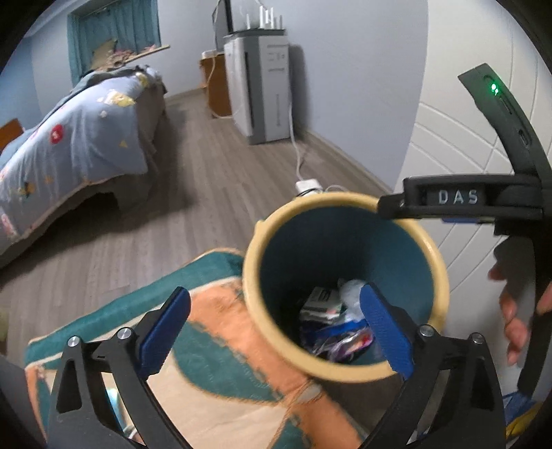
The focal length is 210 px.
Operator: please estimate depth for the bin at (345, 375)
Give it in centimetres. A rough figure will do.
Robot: 15
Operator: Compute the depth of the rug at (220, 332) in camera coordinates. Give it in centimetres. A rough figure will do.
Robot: 20
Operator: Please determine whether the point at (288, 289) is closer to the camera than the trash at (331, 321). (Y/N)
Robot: N
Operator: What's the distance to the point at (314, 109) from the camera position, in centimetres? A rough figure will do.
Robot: 86
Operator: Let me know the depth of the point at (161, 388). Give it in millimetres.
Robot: 156
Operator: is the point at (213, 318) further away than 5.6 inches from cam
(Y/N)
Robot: Y
